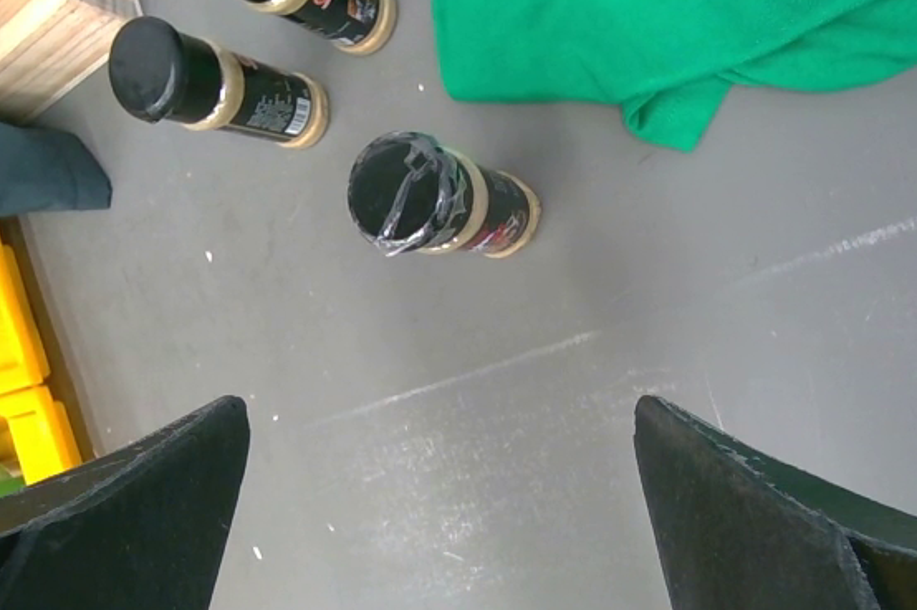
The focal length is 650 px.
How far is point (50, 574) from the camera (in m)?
0.079
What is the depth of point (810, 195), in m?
0.261
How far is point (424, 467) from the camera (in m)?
0.348
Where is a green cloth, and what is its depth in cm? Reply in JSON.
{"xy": [646, 17], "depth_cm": 26.3}
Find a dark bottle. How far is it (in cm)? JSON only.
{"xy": [421, 199], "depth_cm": 21.5}
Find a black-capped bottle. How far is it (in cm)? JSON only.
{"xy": [176, 76], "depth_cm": 25.7}
